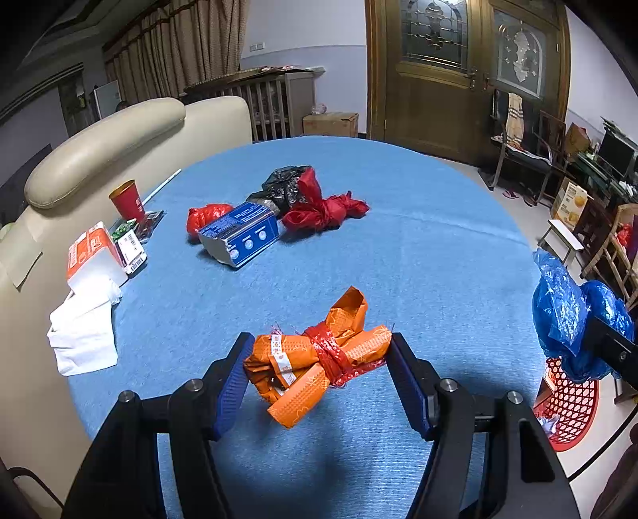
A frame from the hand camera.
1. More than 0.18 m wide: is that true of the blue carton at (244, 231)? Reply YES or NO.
NO
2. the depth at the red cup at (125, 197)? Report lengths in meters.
0.359 m
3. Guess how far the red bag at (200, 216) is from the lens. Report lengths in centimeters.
31.6 cm
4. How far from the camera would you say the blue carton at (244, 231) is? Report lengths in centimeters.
28.7 cm
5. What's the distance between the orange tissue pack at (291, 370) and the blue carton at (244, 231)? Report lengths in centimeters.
22.6 cm
